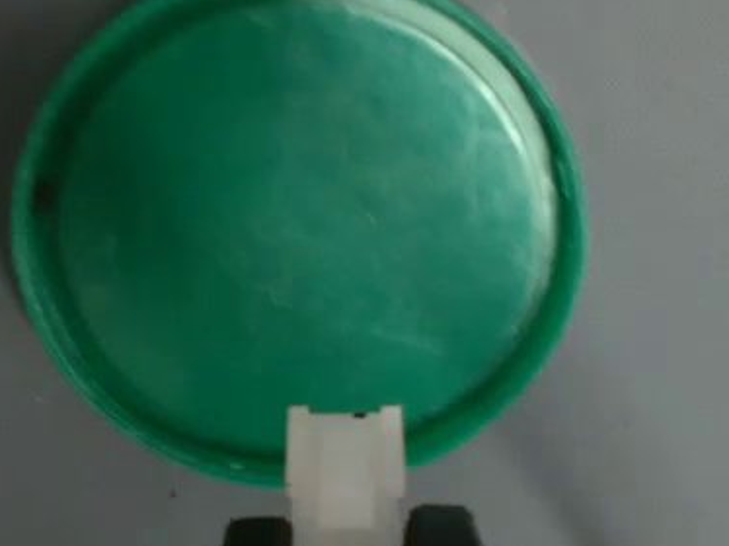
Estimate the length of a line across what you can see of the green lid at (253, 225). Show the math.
Physical span ≈ 8.9 cm
Endpoints: (12, 264), (578, 174)
Span in the image = sqrt((578 - 12)^2 + (264 - 174)^2) = 573 px
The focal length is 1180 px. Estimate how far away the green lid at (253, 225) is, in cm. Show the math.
Depth = focal length * physical span / span in the image = 1180 * 8.9 / 573 = 18.3 cm
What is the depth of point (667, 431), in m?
0.207
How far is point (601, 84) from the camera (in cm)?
17.9
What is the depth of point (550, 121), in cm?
17.9
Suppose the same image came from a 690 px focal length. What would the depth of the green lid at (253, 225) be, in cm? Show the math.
Depth = focal length * physical span / span in the image = 690 * 8.9 / 573 = 10.7 cm
